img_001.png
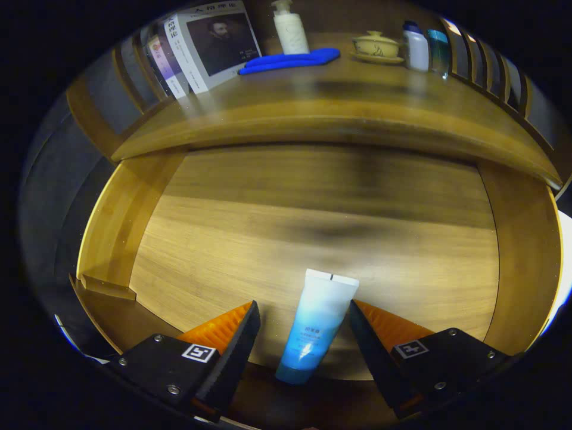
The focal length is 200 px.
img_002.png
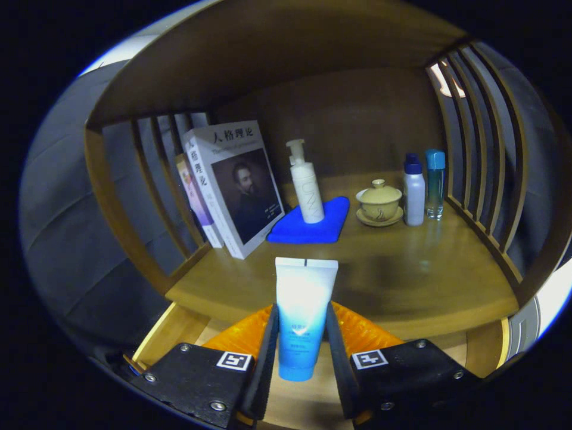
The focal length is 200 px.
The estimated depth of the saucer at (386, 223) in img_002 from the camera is 30.7 cm.
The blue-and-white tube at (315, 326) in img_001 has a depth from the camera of 11.7 cm.
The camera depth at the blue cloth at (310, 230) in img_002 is 34.6 cm.
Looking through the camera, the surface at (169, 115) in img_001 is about 19.6 cm away.
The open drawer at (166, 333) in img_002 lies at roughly 23.5 cm from the camera.
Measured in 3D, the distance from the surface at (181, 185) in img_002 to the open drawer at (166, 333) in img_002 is 33.3 cm.
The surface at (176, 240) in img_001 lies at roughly 22.8 cm from the camera.
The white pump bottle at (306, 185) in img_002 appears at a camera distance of 35.1 cm.
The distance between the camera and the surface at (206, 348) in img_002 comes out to 6.4 cm.
